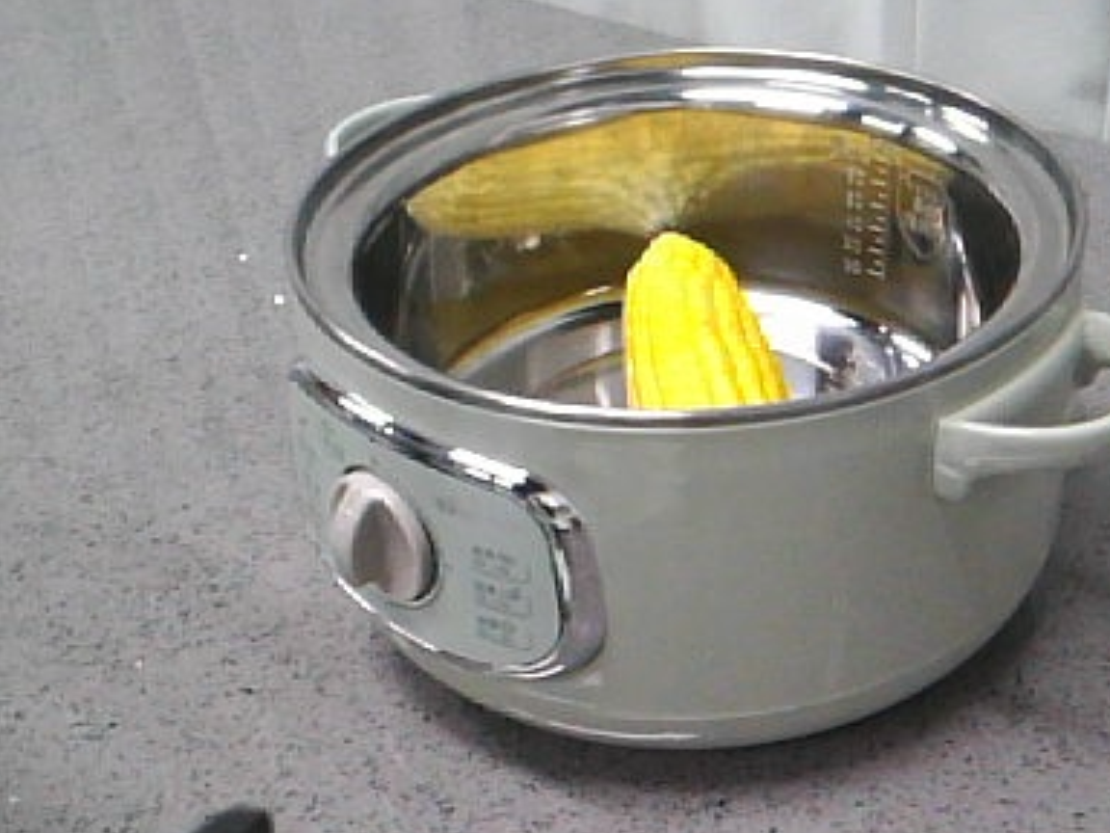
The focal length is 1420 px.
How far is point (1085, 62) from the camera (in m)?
0.747
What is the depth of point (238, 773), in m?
0.438
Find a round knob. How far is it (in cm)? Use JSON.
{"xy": [380, 542], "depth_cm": 39.1}
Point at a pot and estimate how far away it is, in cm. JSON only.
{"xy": [611, 571], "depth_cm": 36.6}
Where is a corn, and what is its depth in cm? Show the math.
Pixel: (700, 354)
Endpoints: (625, 319), (755, 319)
Apparent size = 755 - 625 = 130 px
Actual size ≈ 4.4 cm
Depth = focal length * actual size / apparent size = 1420 * 4.4 / 130 = 48.1 cm
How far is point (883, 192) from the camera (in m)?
0.508
